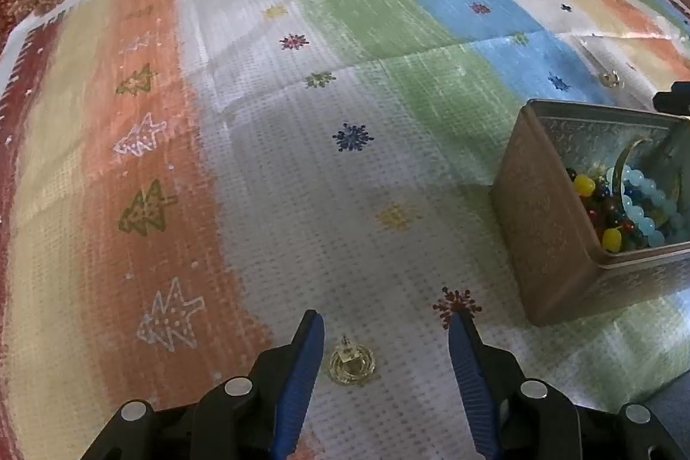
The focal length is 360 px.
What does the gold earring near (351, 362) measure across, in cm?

2.0 centimeters

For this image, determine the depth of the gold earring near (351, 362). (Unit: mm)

156 millimeters

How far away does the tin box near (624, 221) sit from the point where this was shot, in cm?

19.1 centimeters

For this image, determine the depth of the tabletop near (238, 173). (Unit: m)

0.197 meters

